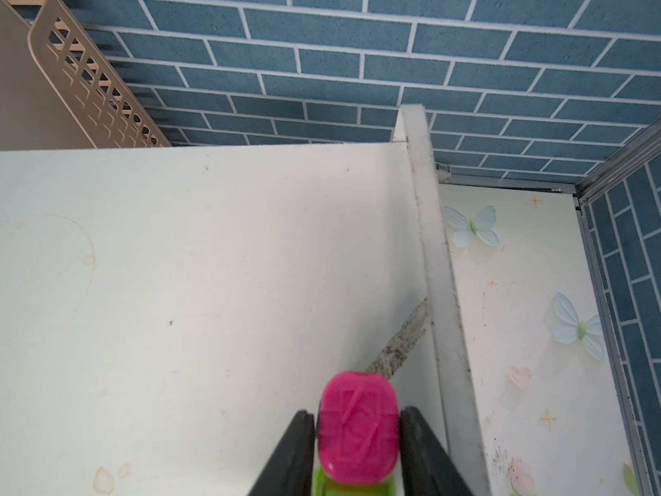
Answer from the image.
does the top board seen at column 162, row 281 fall within 200 millimetres of gripper tips
Reply YES or NO.
Answer:
YES.
